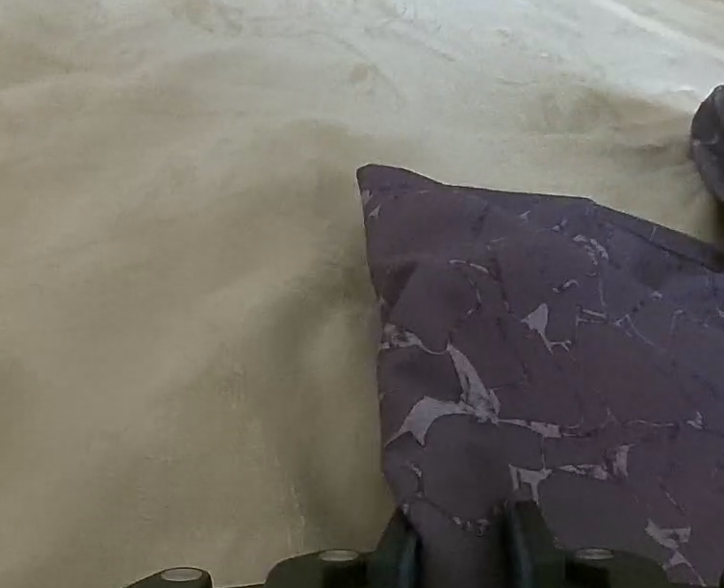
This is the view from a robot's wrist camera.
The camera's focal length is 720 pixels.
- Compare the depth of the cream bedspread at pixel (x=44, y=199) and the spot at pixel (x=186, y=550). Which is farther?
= cream bedspread at pixel (x=44, y=199)
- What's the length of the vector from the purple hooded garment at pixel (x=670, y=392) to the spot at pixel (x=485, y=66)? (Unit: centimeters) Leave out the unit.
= 30.0
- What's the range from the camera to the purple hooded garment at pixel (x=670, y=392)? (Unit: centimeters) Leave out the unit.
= 18.7
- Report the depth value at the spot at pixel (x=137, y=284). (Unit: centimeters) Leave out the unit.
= 19.5
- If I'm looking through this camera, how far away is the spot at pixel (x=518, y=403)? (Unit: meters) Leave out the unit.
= 0.166
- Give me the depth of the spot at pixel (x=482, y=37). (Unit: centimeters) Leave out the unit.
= 48.5
